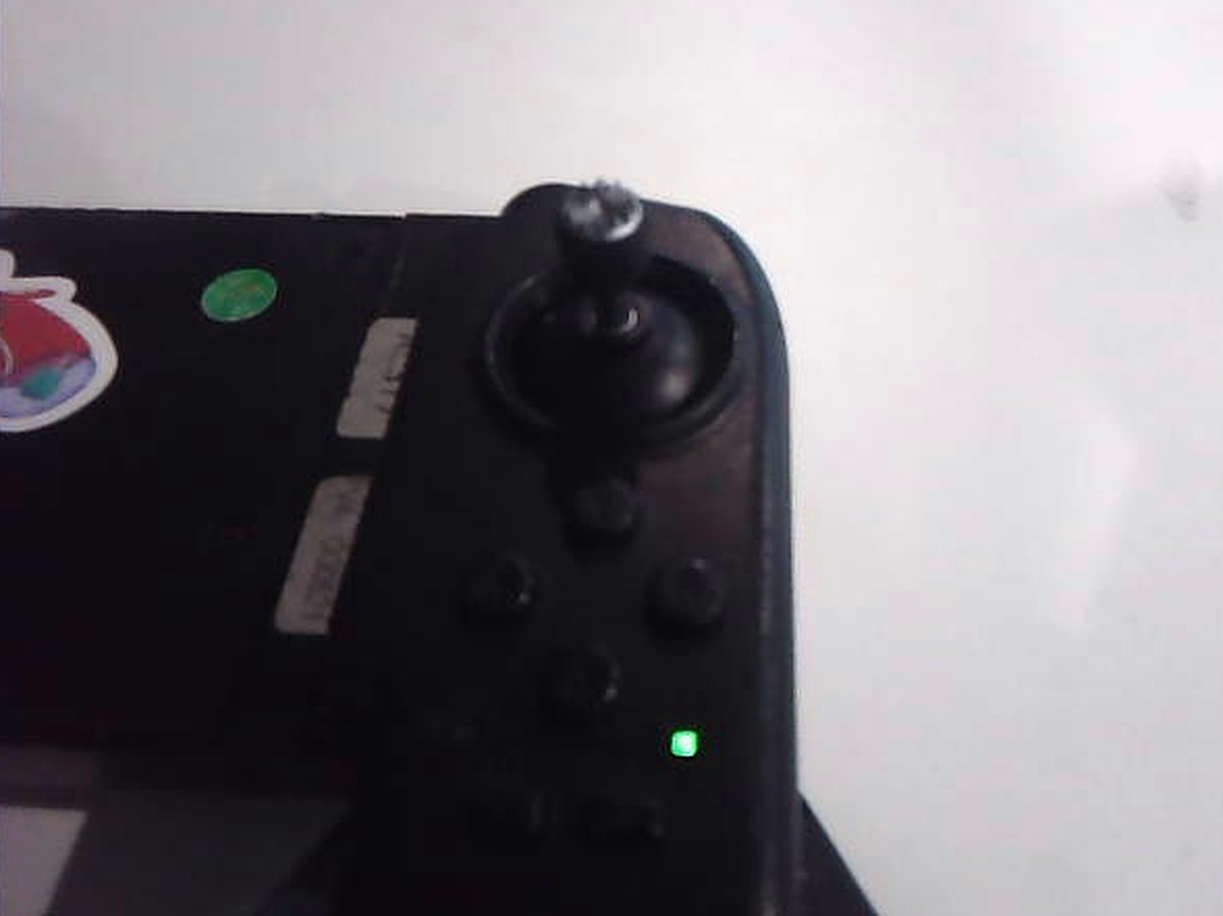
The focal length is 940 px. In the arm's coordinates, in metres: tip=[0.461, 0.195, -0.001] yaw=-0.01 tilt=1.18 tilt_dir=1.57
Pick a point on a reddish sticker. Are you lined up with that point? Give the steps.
Reddish sticker: pixel (55, 356)
Going straight down, the gripper lands at: (580, 805)
Offset right in the image: about -0.074 m
Offset up in the image: about 0.054 m
Image right, in the arm's axes = (cos(yaw), sin(yaw)) = (cos(-0.01), sin(-0.01)) = (1.000, -0.010)
Image up, in the arm's axes = (-sin(yaw), cos(yaw)) = (0.010, 1.000)
Move = offset right * image right + offset up * image up = -0.074 * (1.000, -0.010) + 0.054 * (0.010, 1.000) = (-0.073, 0.055) m
Goal = tip + move = (0.461, 0.195) + (-0.073, 0.055) = (0.388, 0.250) m
Distance to move = sqrt((-0.073)^2 + 0.055^2) = 0.091 m
Lined up (within 0.02 m)? 0.091 >= 0.02, so no
